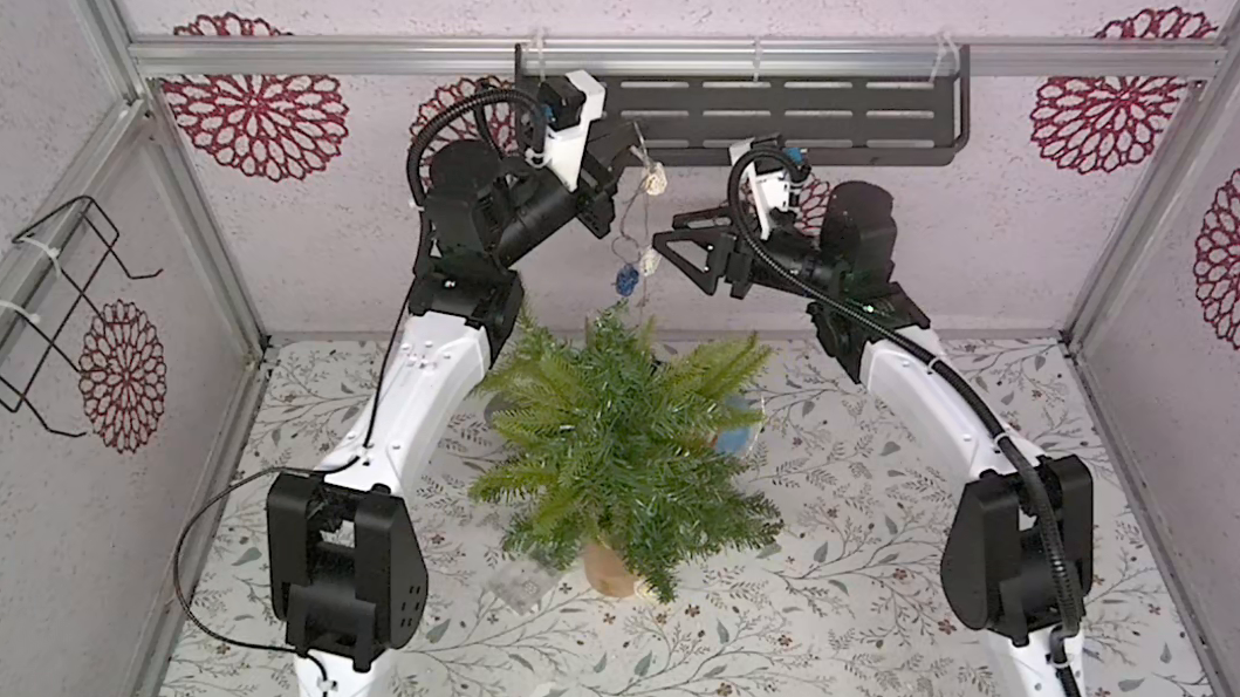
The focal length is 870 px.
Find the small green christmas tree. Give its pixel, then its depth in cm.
(616, 459), 75.1 cm
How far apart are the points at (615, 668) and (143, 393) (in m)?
0.63
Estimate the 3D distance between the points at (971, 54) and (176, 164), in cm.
90.8
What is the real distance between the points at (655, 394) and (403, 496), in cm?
25.0
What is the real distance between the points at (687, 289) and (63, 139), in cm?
75.0
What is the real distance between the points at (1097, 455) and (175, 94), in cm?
119.7
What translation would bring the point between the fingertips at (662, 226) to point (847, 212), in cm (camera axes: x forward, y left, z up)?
-12.0, -15.7, -1.4
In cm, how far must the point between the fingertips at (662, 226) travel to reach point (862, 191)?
20.3
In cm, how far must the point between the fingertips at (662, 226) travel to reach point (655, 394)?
21.4
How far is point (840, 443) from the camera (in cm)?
112.2
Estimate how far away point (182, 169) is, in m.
1.04
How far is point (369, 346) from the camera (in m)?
1.24
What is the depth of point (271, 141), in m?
1.04
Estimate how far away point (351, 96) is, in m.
0.99
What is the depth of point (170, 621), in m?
1.00
